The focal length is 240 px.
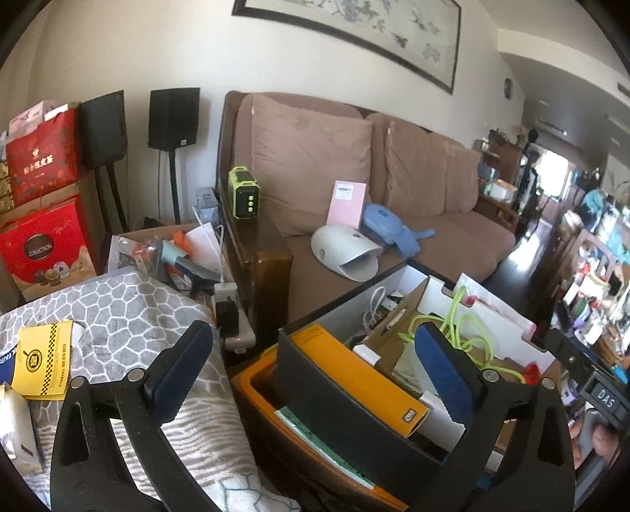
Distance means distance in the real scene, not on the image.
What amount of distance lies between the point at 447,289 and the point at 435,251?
25.81 inches

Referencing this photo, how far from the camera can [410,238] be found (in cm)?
81.5

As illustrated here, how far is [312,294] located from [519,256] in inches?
119.46

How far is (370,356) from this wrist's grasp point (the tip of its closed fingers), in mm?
106

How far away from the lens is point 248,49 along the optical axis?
728 millimetres

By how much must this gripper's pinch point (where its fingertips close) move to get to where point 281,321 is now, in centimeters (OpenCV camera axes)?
(-6.7, 11.0, 37.4)

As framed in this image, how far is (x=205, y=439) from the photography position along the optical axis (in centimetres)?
15.2

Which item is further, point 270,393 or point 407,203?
point 407,203

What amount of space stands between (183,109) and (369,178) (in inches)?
31.65

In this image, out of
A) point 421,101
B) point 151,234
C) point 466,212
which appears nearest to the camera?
point 151,234

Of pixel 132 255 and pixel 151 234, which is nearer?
pixel 132 255

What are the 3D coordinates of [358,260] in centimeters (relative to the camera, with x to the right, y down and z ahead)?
(13.7, 2.0, 72.3)

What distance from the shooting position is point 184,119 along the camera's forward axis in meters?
0.651

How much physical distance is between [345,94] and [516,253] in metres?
2.820

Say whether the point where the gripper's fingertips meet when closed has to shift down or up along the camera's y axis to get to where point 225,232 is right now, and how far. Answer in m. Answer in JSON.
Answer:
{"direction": "up", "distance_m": 0.095}

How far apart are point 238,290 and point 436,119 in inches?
71.73

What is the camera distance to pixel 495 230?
1335mm

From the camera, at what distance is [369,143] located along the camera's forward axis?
987 mm

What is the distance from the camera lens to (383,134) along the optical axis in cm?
105.2

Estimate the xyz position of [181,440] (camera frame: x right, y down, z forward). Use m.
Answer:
(-0.116, 0.166, 0.143)

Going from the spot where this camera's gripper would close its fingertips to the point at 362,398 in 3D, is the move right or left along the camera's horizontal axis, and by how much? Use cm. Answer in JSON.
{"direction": "right", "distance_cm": 3.9}

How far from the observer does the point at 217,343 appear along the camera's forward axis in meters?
0.284

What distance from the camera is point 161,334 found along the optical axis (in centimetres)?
24.0

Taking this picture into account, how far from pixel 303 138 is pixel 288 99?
20.5 centimetres

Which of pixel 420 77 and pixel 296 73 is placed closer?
pixel 296 73

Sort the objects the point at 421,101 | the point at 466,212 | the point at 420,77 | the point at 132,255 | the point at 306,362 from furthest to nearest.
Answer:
1. the point at 466,212
2. the point at 421,101
3. the point at 420,77
4. the point at 132,255
5. the point at 306,362

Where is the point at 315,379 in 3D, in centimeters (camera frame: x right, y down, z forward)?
(0.2, 10.5, 18.3)
